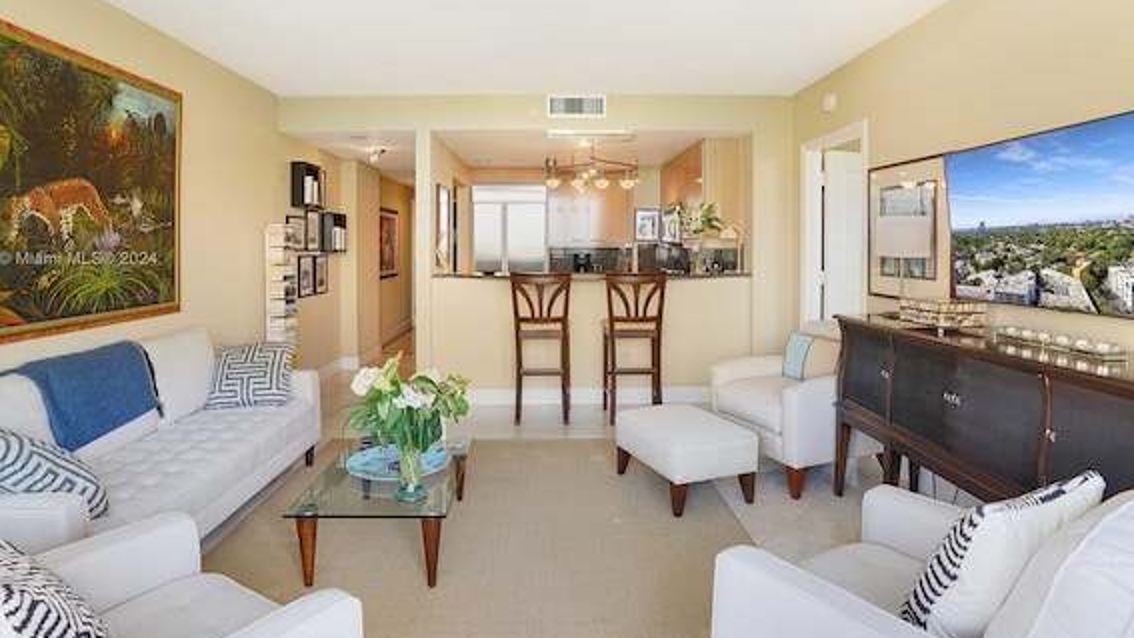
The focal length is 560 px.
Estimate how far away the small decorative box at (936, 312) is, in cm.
243.8
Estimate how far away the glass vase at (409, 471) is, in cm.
224.3
